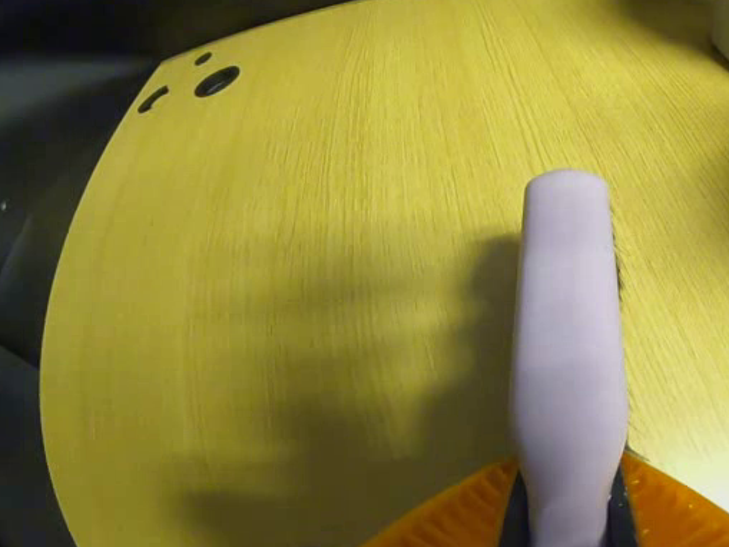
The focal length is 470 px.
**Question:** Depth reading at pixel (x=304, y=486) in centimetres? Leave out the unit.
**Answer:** 21.1

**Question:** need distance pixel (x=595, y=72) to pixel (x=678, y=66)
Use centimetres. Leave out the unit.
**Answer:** 8.1

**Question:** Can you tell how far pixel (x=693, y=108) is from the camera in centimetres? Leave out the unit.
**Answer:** 25.7

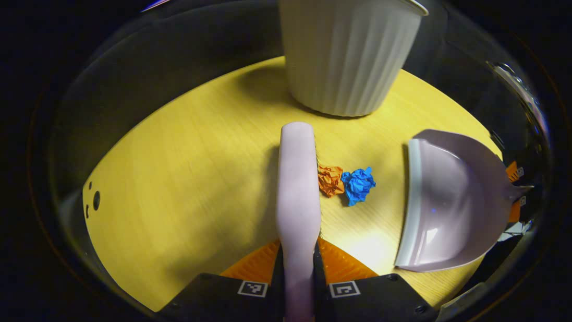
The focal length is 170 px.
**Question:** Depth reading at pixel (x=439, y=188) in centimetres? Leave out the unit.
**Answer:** 16.6

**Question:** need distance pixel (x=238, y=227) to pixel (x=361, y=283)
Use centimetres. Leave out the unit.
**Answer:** 15.9

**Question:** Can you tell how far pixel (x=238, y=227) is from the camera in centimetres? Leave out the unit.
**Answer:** 18.4

